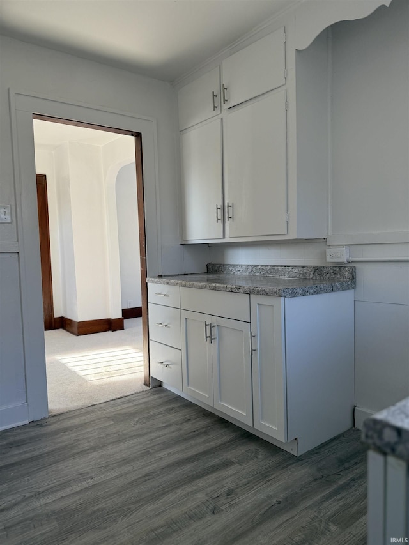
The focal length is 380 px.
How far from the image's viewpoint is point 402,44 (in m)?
1.91

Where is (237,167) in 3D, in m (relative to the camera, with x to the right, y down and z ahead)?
(0.22, -0.69, 2.48)

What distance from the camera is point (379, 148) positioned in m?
2.04

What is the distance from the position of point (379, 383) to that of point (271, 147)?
148 cm

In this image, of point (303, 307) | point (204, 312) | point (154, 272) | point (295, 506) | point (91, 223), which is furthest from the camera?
point (91, 223)

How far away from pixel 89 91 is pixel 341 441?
2731mm

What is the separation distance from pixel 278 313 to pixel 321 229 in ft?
2.30

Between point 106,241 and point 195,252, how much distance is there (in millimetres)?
2351

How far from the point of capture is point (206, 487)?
1714mm

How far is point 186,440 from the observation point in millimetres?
2148

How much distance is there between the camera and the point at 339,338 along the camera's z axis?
82.5 inches

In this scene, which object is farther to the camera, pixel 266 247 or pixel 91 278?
pixel 91 278

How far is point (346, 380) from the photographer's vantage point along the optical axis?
7.08ft

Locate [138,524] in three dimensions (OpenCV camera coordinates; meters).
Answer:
(-0.26, 1.00, 1.50)

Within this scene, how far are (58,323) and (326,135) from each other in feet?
14.9

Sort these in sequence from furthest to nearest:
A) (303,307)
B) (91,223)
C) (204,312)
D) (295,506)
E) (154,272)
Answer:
(91,223) > (154,272) > (204,312) > (303,307) > (295,506)

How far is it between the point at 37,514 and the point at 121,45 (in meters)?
2.61

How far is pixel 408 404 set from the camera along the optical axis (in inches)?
21.5

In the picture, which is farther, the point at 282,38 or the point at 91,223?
the point at 91,223

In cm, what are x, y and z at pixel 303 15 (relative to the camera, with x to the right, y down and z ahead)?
(53, -136, 200)

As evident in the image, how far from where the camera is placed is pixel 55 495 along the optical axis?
1.70 m

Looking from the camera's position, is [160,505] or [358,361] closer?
[160,505]

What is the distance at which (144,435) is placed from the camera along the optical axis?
2221 mm
